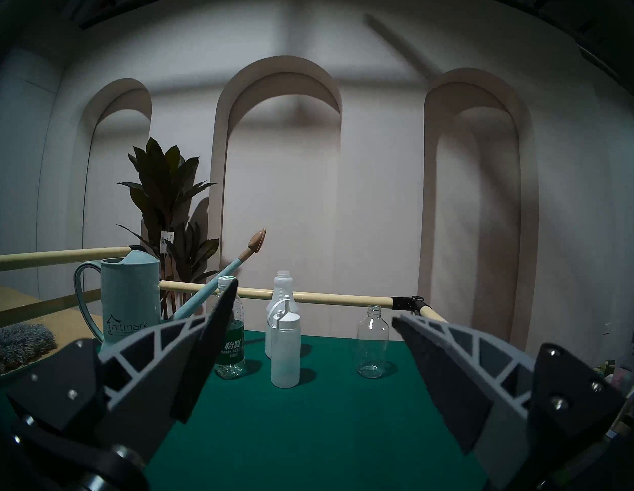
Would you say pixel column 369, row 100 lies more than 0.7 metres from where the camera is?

Yep

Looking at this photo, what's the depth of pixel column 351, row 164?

1.45 metres

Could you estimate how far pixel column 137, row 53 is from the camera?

1.51 metres

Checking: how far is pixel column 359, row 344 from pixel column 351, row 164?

1.20 metres

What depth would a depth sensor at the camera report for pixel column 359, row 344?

0.47 metres

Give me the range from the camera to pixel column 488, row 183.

1.58 metres

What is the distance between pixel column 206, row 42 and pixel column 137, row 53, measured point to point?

0.61 metres

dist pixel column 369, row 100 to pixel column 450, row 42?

0.75 metres

